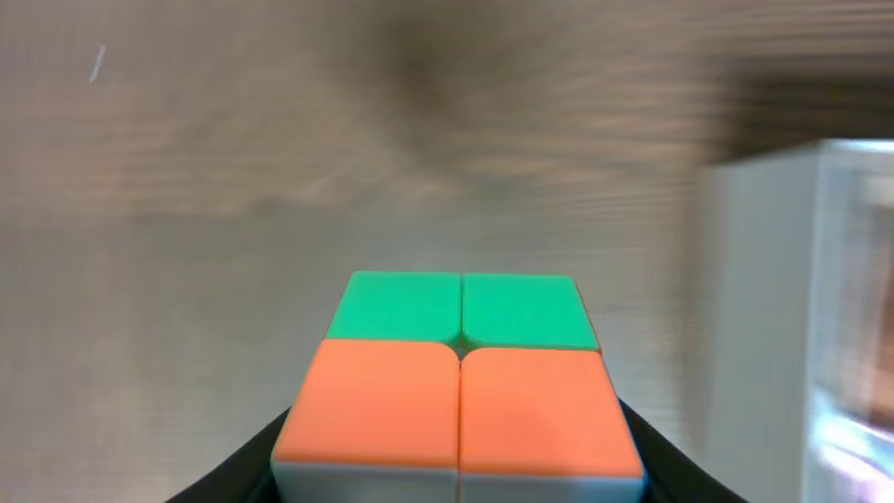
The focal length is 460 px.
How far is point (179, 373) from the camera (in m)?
0.283
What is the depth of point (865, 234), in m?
0.272
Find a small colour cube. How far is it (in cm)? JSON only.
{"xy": [365, 452], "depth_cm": 6.1}
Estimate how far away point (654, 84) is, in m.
0.268
